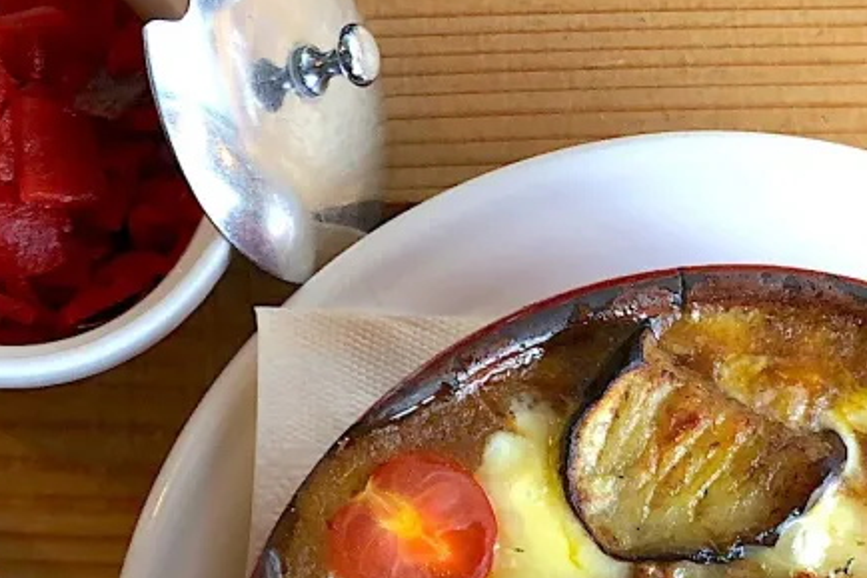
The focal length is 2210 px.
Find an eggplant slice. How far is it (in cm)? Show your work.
Position in the image: (688, 465)
Opposite edges: (564, 447), (826, 487)
Size in the image = √((826 - 564)² + (487 - 447)²) = 265 px
Actual size ≈ 4.2 cm
Depth = focal length · actual size / size in the image = 2210 · 4.2 / 265 = 35.0 cm
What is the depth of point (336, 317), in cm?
38.6
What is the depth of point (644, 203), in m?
0.397
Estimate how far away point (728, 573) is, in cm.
35.5
